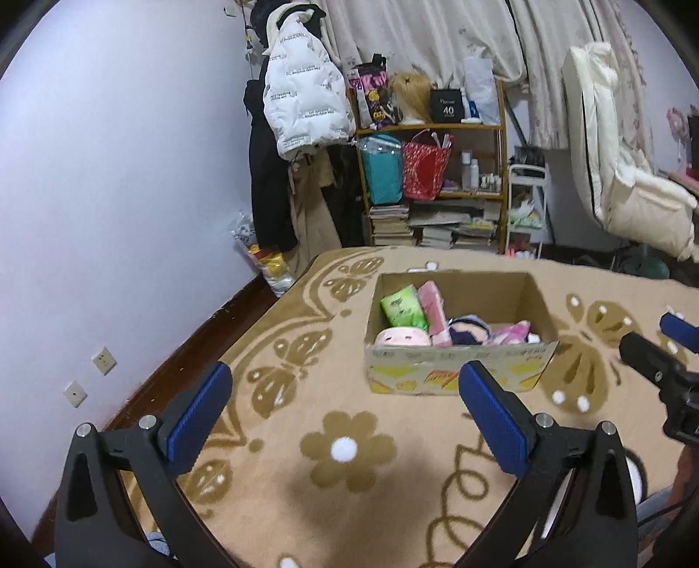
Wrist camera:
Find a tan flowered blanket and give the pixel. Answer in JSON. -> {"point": [349, 480]}
